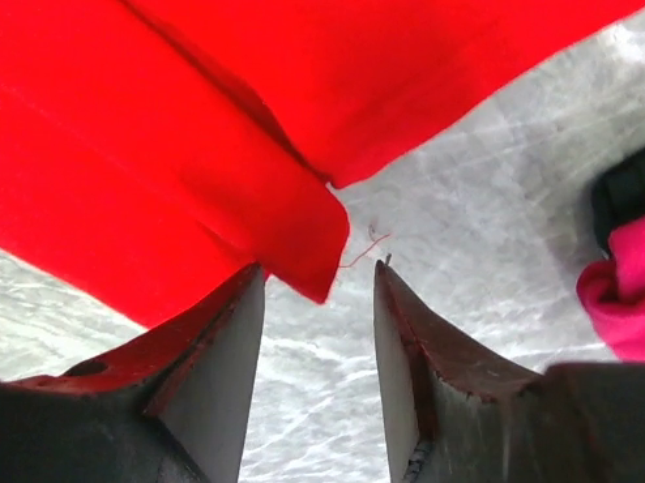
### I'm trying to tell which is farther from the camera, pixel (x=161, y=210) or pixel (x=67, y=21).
pixel (x=161, y=210)

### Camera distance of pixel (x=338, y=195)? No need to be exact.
179 mm

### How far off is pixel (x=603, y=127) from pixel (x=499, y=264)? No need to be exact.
72 mm

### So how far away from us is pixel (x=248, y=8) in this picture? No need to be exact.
126 mm

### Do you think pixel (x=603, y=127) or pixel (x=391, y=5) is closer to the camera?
pixel (x=391, y=5)

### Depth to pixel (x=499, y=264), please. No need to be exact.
220 mm

